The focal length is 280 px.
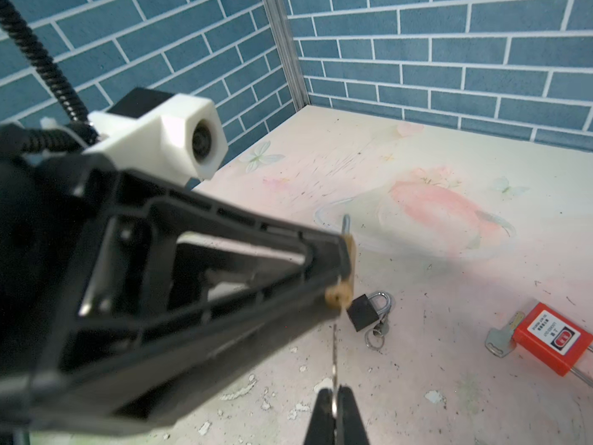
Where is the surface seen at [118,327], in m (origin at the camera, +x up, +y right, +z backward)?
(-0.024, -0.042, -0.073)

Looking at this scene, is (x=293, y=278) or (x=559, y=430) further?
(x=559, y=430)

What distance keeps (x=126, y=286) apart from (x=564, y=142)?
0.584 m

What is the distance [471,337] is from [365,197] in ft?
0.802

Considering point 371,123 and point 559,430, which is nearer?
point 559,430

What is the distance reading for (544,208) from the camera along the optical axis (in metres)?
0.325

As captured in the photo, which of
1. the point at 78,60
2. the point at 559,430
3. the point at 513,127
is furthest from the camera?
the point at 78,60

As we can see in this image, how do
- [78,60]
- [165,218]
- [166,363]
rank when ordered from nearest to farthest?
1. [166,363]
2. [165,218]
3. [78,60]

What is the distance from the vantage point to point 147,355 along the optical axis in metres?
0.073

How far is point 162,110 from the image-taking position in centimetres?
14.8

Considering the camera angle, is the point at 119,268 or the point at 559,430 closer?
the point at 119,268

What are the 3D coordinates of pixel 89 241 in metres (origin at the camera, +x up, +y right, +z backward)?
(-0.005, -0.056, -0.085)

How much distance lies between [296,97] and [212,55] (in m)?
0.234

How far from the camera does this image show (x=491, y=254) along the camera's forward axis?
0.308 m

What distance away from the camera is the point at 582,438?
0.180 meters

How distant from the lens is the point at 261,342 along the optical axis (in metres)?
0.105

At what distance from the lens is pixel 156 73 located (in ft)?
1.959

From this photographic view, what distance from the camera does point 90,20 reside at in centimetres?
51.9

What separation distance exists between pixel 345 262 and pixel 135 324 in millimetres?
61

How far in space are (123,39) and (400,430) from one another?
681 millimetres

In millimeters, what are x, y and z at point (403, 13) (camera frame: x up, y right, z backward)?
(337, 188, -492)

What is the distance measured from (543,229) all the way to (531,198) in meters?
0.052

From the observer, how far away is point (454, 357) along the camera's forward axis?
249 millimetres
